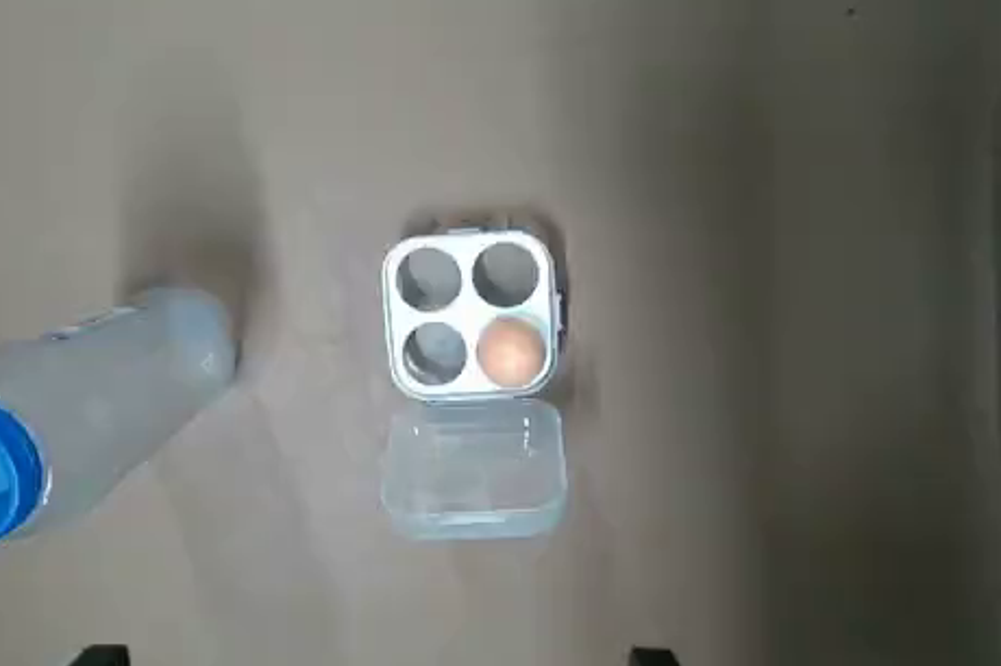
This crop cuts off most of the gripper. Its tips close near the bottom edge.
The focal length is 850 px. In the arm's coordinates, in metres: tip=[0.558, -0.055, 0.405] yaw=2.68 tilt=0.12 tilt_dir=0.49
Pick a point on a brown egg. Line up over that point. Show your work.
Brown egg: at (510, 351)
Spot straight below the gripper: (470, 331)
Gap right in the picture ≈ 0.025 m
Gap up in the picture ≈ -0.010 m
Picture right, in the arm's axes = (cos(yaw), sin(yaw)) = (cos(2.68), sin(2.68)) = (-0.895, 0.445)
Picture up, in the arm's axes = (-sin(yaw), cos(yaw)) = (-0.445, -0.895)
Move = gap right * picture right + gap up * picture up = 0.025 * (-0.895, 0.445) + (-0.010) * (-0.445, -0.895) = (-0.018, 0.020) m
Target = tip + move = (0.558, -0.055) + (-0.018, 0.020) = (0.540, -0.035) m
Distance to move = sqrt((-0.018)^2 + 0.020^2) = 0.027 m
Lined up before moving (within 0.02 m)? 0.027 >= 0.02, so no
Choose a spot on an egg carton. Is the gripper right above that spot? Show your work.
Egg carton: at (453, 281)
Spot straight below the gripper: (470, 331)
Gap right in the picture ≈ -0.011 m
Gap up in the picture ≈ 0.029 m
Picture right, in the arm's axes = (cos(yaw), sin(yaw)) = (cos(2.68), sin(2.68)) = (-0.895, 0.445)
Picture up, in the arm's axes = (-sin(yaw), cos(yaw)) = (-0.445, -0.895)
Move = gap right * picture right + gap up * picture up = -0.011 * (-0.895, 0.445) + 0.029 * (-0.445, -0.895) = (-0.003, -0.031) m
Target = tip + move = (0.558, -0.055) + (-0.003, -0.031) = (0.555, -0.086) m
Distance to move = sqrt((-0.003)^2 + (-0.031)^2) = 0.031 m
Lined up (within 0.02 m)? 0.031 >= 0.02, so no
